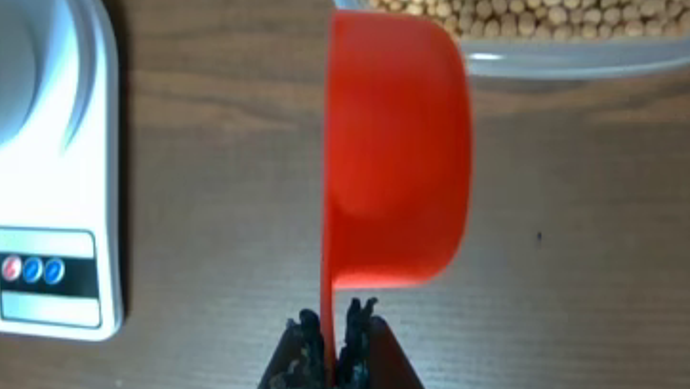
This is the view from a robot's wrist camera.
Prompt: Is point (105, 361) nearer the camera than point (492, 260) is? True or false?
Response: false

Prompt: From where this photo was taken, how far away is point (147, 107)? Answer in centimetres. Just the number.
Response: 33.7

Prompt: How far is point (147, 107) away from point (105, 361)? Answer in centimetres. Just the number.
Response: 14.6

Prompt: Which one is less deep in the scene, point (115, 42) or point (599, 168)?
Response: point (599, 168)

